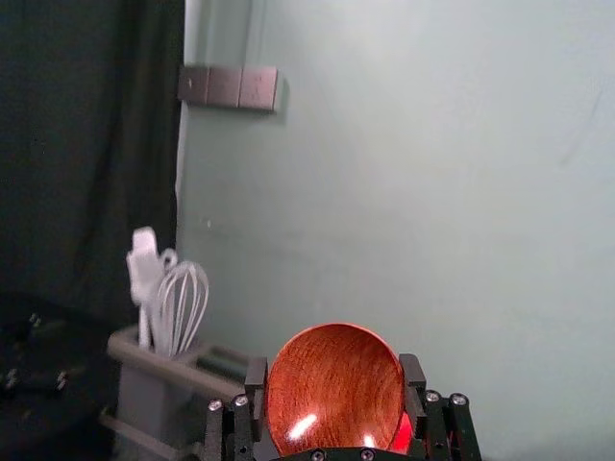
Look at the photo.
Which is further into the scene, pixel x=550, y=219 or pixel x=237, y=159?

pixel x=237, y=159

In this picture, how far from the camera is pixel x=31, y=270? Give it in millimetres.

791 millimetres

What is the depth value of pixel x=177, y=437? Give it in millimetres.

370 millimetres

